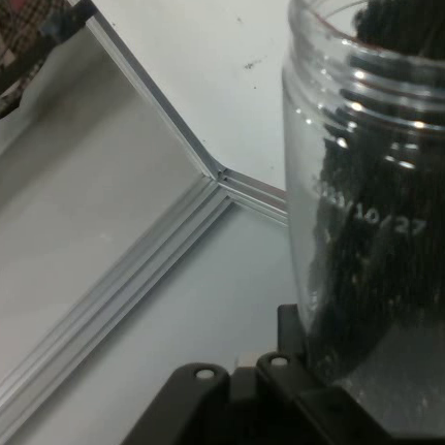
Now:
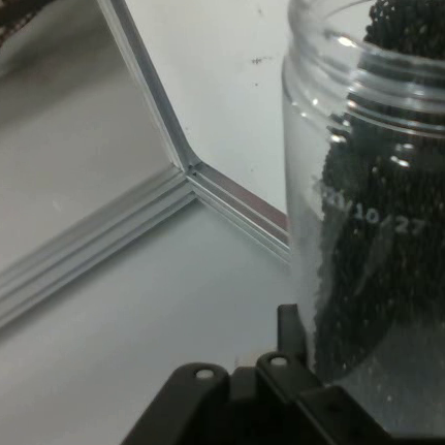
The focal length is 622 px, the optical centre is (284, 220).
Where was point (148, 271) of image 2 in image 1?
[201, 282]
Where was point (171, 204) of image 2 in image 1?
[210, 213]
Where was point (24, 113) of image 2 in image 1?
[57, 154]
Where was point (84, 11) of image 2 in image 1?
[89, 45]
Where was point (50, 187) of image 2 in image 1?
[95, 221]
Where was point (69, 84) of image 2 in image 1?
[92, 117]
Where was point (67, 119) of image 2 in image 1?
[97, 151]
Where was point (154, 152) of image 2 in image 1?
[184, 165]
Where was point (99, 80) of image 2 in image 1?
[119, 106]
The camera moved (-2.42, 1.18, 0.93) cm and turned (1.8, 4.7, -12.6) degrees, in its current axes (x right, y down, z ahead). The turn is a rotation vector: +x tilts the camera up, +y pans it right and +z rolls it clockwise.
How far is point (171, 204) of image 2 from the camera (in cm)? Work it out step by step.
In image 1: (210, 213)
Lens distortion: small
Without the rotation = (210, 213) rotated by (-1.8, -4.7, 12.6) degrees = (159, 211)
Shift in x = 159 - 171 = -12 px
Pixels from centre = 159 - 284 = -125 px
Depth = (focal length * move right - pixels from centre * move ahead) / shift = (622 * (-2.42) - (-125) * 0.93) / (-12) = (-1505.24 - (-116.25)) / (-12) = -1388.99 / (-12) = 115.7 cm
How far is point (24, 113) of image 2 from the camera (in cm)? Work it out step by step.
In image 1: (57, 154)
Lens distortion: small
Without the rotation = (57, 154) rotated by (-1.8, -4.7, 12.6) degrees = (17, 117)
Shift in x = 17 - 24 = -7 px, too small to triangulate
Depth by eye ~ 167.2 cm
